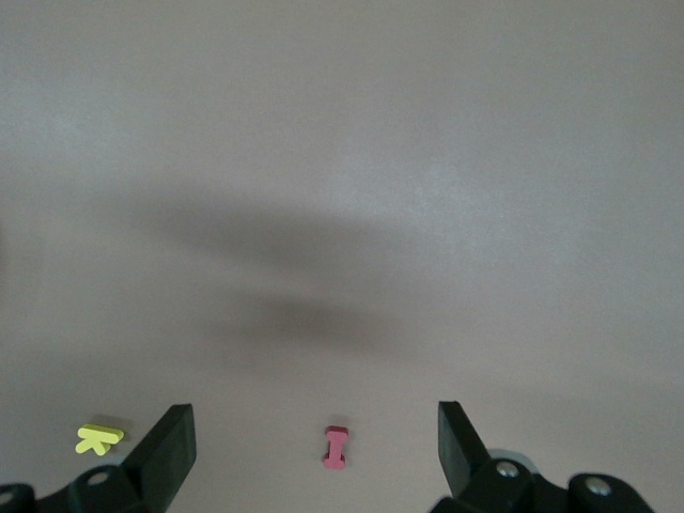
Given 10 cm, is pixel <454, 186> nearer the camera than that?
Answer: nope
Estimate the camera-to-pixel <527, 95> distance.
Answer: 30 cm
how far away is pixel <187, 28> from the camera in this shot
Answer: 30 cm
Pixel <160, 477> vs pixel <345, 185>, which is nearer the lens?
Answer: pixel <160, 477>
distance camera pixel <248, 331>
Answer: 32 cm
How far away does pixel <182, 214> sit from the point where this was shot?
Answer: 32 cm
